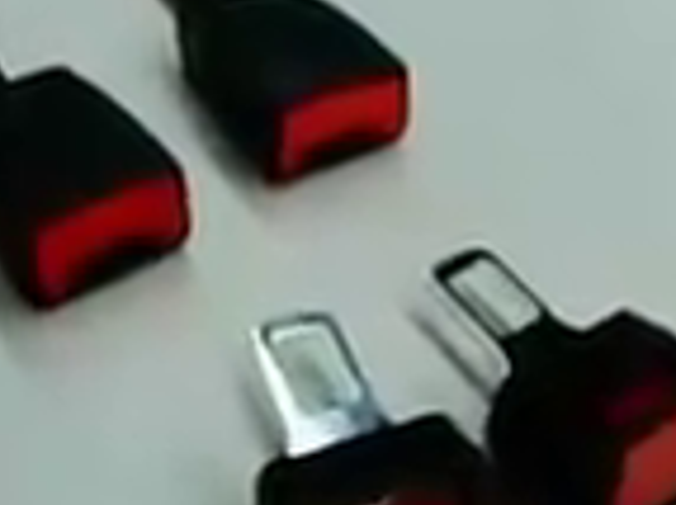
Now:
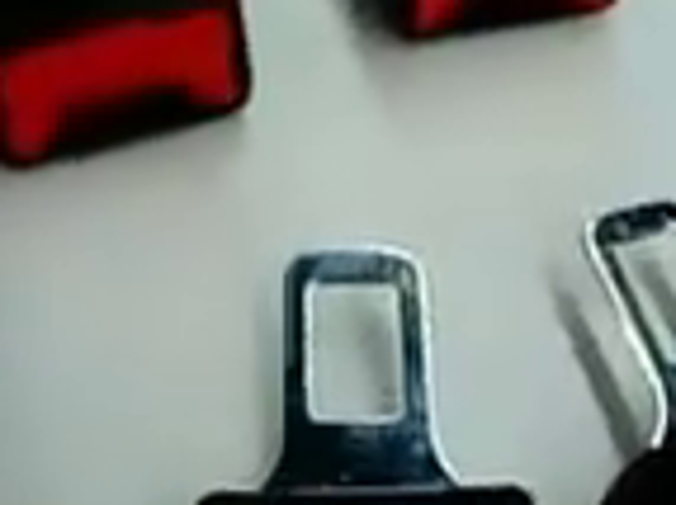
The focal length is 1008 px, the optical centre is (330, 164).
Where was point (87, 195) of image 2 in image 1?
[100, 317]
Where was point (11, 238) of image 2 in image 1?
[57, 353]
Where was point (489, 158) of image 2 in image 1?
[350, 245]
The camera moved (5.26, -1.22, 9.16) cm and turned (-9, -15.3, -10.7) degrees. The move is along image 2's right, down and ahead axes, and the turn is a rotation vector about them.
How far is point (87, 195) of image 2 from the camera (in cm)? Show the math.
In image 1: (100, 317)
Lens distortion: too large to triangulate
Depth: about 18.6 cm
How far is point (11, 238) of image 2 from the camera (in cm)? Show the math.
In image 1: (57, 353)
Lens distortion: too large to triangulate
Depth: about 18.0 cm
